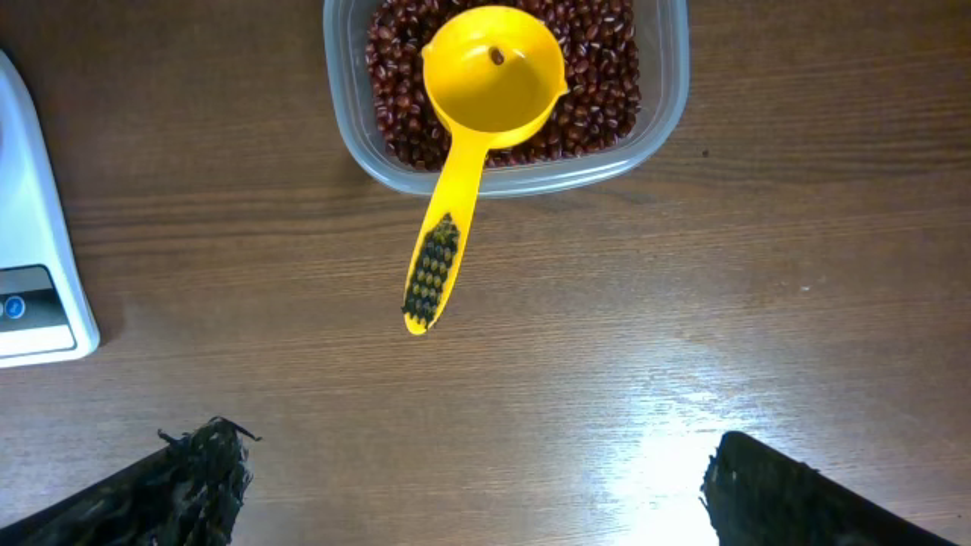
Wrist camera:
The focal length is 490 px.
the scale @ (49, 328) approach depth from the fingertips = 19 centimetres.
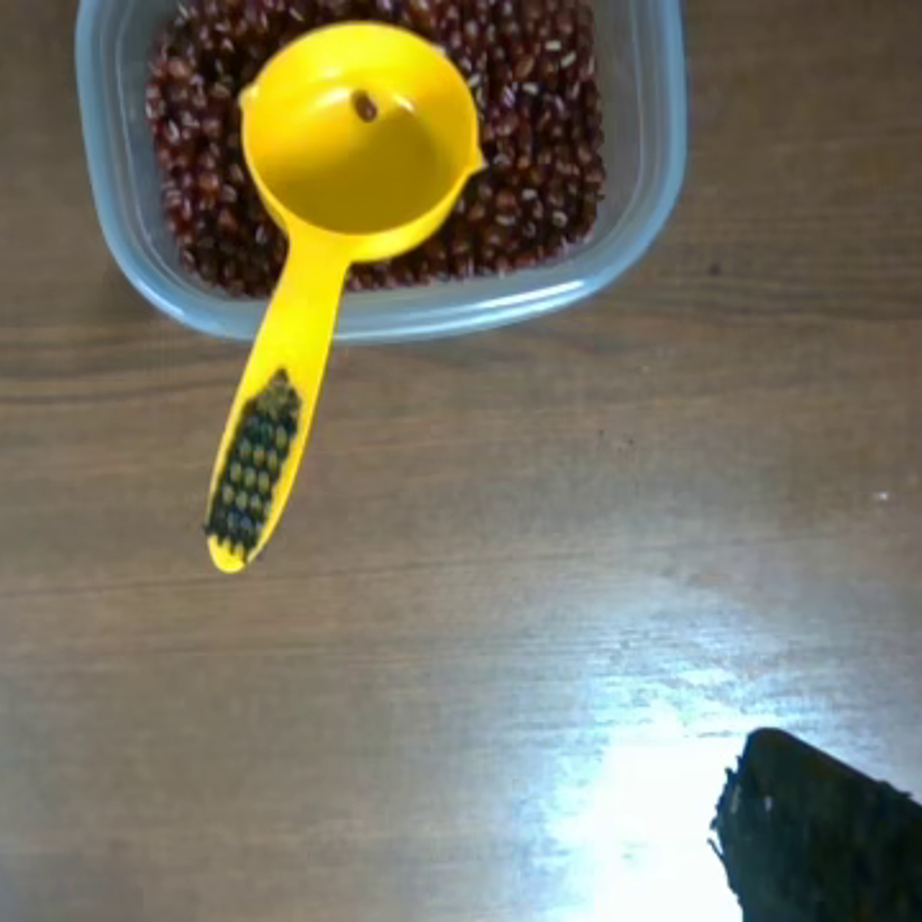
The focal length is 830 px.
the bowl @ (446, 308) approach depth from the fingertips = 16 centimetres.
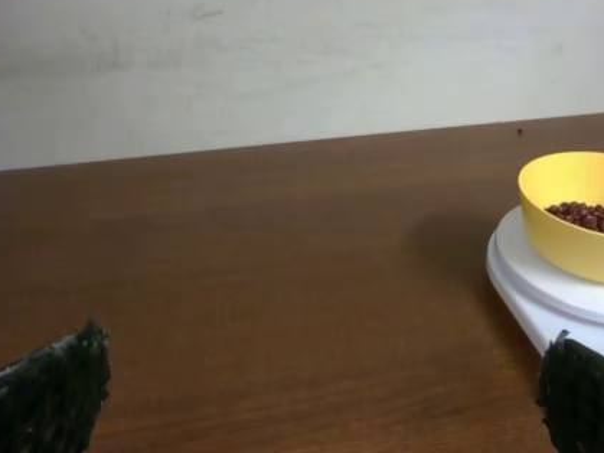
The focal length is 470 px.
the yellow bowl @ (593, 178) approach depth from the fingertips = 27 centimetres.
